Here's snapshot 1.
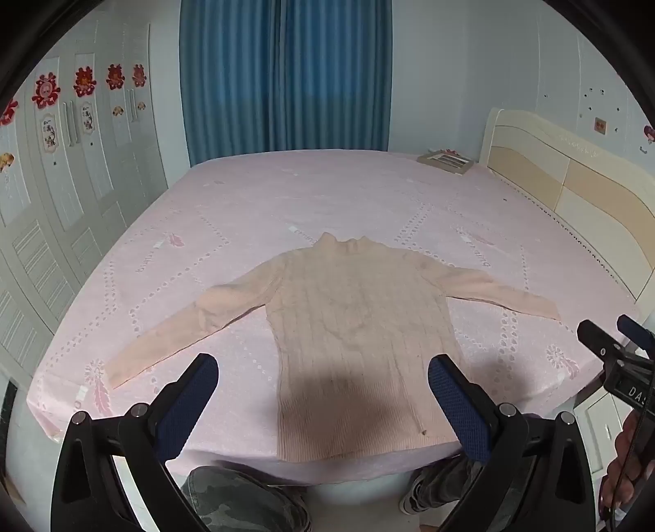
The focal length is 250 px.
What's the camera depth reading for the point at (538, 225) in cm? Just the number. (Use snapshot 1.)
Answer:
86.9
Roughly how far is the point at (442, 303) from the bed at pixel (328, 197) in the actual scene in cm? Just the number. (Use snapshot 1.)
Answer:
60.4
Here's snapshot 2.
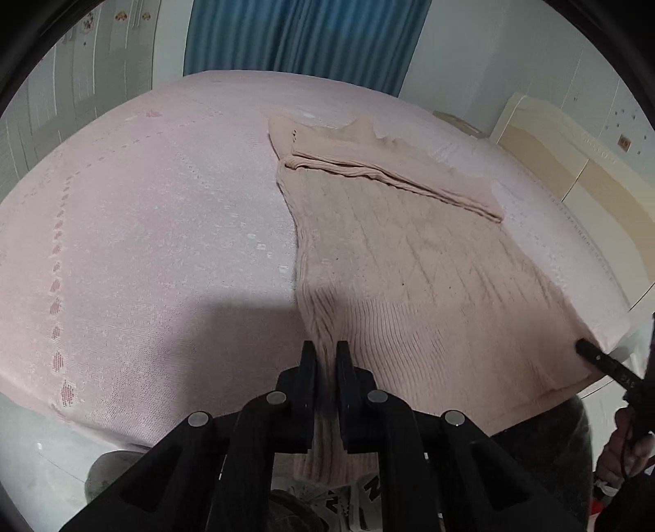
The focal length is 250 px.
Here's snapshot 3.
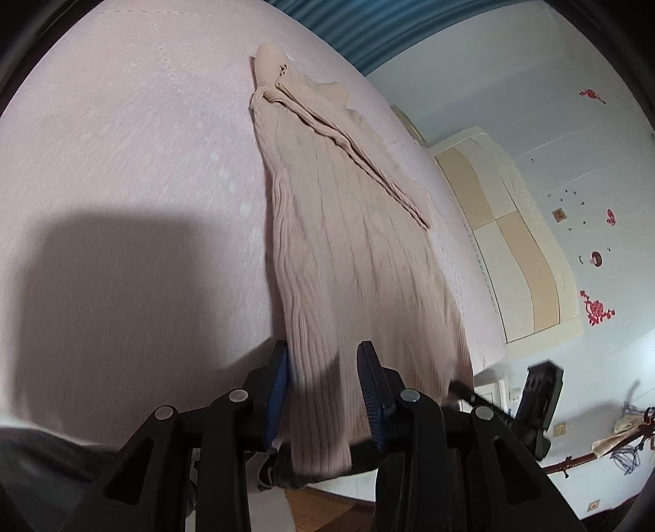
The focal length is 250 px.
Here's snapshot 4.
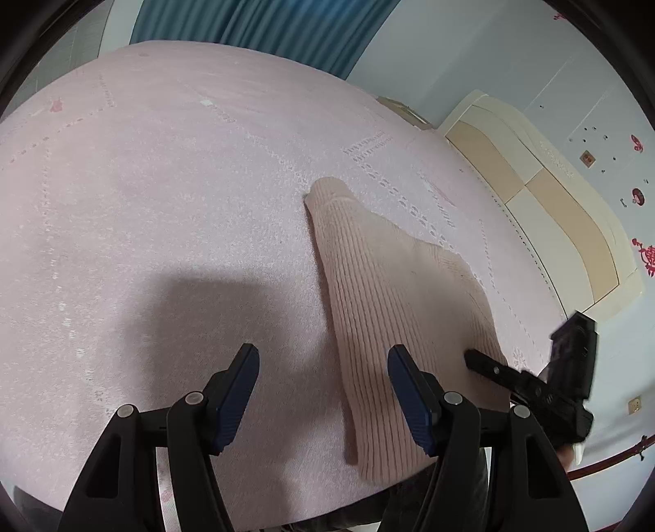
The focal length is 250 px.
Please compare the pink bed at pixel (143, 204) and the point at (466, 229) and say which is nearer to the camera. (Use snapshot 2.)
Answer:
pink bed at pixel (143, 204)
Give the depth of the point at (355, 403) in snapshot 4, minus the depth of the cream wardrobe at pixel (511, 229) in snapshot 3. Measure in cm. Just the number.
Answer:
-103.7
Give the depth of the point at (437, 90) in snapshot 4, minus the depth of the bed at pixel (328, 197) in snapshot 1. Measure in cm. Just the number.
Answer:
73.5
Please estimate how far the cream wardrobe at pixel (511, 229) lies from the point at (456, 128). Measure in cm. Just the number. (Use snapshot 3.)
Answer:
115.0
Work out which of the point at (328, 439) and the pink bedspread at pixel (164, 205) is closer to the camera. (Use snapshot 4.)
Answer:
point at (328, 439)
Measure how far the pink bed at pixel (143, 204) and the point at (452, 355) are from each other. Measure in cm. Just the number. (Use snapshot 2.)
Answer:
30.9
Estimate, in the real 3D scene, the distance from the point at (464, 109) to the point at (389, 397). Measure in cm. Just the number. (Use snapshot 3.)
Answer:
262.3
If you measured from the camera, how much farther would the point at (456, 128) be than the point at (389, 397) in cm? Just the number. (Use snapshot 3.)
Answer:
162.5
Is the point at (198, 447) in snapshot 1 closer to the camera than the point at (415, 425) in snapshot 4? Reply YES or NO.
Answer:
NO
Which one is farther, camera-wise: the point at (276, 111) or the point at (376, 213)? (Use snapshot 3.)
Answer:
point at (376, 213)
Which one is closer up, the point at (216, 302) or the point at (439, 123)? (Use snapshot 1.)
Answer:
point at (216, 302)
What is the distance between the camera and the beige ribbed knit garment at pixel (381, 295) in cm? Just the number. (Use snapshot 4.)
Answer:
22.1
